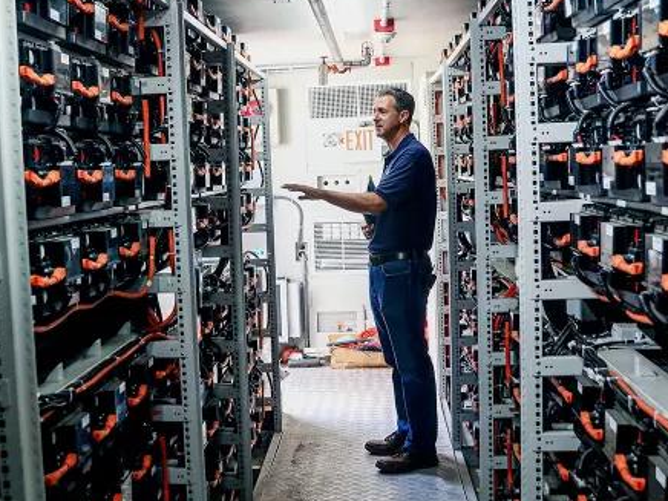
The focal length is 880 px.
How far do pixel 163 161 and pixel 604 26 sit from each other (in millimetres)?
1685

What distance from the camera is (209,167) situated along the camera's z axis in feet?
14.3

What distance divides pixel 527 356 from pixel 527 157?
0.64m

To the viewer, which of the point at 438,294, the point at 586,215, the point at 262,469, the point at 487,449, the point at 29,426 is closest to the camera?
the point at 29,426

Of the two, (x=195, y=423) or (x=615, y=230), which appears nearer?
(x=615, y=230)

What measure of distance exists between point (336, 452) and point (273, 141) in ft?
15.2

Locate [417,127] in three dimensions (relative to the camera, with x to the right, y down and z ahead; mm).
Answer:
(863, -1288, 9426)

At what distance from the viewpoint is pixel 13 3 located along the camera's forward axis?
1825mm

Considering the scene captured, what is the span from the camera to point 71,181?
97.2 inches

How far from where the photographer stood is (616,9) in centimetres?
252

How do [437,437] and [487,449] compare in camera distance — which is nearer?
[487,449]

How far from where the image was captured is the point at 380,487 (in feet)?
16.3

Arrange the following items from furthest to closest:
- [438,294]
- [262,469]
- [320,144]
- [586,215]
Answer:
[320,144] > [438,294] > [262,469] > [586,215]

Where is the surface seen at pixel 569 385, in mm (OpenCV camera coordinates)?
(789, 456, 3097)

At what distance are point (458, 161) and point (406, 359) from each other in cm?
125

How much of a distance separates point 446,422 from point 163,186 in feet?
11.3

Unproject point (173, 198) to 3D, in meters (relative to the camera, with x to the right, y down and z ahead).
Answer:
(-0.59, -0.19, 3.19)

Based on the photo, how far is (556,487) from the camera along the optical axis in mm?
3137

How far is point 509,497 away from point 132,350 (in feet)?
6.68

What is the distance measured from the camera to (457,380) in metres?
5.38

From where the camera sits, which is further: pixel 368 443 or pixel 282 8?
pixel 282 8

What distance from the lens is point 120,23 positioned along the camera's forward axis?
3.09 metres

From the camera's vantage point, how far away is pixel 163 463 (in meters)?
3.23
